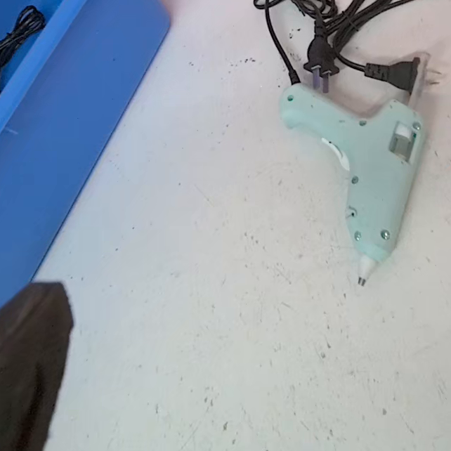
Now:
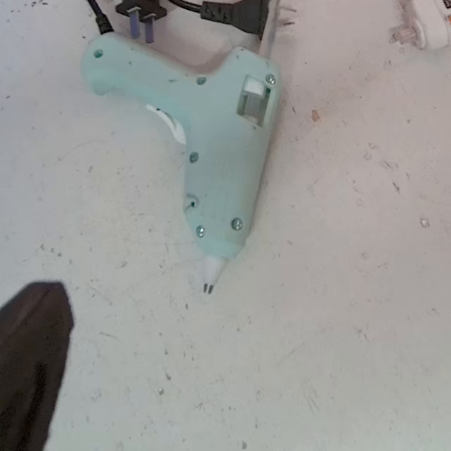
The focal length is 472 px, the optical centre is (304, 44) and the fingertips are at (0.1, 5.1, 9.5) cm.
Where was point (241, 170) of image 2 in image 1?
[390, 193]
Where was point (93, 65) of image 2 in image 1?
[285, 106]
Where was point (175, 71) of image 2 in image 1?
[344, 114]
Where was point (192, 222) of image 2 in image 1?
[352, 228]
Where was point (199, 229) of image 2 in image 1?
[357, 234]
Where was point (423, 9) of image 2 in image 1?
out of view
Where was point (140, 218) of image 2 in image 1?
[313, 223]
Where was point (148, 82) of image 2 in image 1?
[324, 121]
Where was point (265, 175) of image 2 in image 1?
[409, 203]
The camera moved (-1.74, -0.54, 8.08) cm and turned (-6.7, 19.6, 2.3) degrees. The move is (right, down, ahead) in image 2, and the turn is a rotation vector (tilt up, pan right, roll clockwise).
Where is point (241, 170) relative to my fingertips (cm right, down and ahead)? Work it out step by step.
Match in image 1: (390, 193)
Lens distortion: small, but non-square pixels can throw off triangulation
Depth ≈ 24.3 cm
Right of the camera ≈ -3.2 cm
Down from the camera ≈ 6.1 cm
From the fingertips = (right, down, depth) − fingertips = (-3.2, 6.1, 24.3) − (0.1, 5.1, 9.5) = (-3.3, 1.0, 14.8) cm
Between the fingers? no
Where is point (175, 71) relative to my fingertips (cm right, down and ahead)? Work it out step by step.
Match in image 1: (344, 114)
Lens distortion: small, but non-square pixels can throw off triangulation
Depth ≈ 26.5 cm
Right of the camera = (x − centre x) × depth ÷ focal length = (175 − 304) × 26.5 ÷ 472 = -7.2 cm
Down from the camera = (y − centre y) × depth ÷ focal length = (71 − 44) × 26.5 ÷ 472 = 1.5 cm
From the fingertips = (right, down, depth) − fingertips = (-7.2, 1.5, 26.5) − (0.1, 5.1, 9.5) = (-7.3, -3.6, 17.0) cm
Between the fingers? no
